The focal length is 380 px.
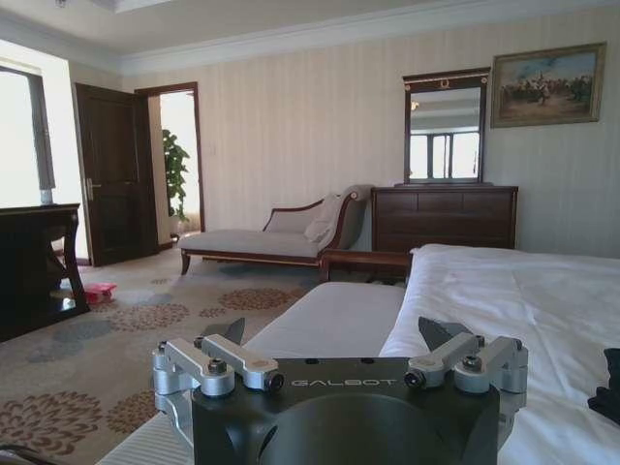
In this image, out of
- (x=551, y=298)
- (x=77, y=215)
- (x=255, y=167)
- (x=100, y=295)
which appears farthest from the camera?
(x=255, y=167)

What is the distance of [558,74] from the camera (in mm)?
3125

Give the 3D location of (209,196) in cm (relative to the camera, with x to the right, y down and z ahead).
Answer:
(-119.9, -49.3, 451.1)

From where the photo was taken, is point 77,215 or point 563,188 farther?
point 563,188

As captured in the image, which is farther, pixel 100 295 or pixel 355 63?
pixel 355 63

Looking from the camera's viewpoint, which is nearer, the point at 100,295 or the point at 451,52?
the point at 100,295

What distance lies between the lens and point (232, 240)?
367.8 centimetres

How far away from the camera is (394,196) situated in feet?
10.741

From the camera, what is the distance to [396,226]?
3.300 m

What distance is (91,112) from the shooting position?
415.1 centimetres

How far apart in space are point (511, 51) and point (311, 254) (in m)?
2.440

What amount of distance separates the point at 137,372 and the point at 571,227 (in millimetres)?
3480

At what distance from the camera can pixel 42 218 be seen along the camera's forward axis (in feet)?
8.184

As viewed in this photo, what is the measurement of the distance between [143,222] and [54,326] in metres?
2.425

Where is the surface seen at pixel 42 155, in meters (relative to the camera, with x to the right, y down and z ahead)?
(-3.239, -0.993, 4.555)

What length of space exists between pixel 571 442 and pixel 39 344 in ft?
8.798

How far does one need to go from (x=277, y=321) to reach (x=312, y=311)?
0.157 m

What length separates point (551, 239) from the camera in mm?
3319

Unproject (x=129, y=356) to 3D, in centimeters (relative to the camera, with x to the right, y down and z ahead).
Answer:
(-100.5, 65.3, 209.6)

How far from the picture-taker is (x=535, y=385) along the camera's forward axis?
0.602m

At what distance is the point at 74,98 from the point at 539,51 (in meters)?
4.495

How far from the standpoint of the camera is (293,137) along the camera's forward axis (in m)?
4.044

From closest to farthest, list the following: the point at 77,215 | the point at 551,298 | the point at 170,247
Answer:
the point at 551,298, the point at 77,215, the point at 170,247
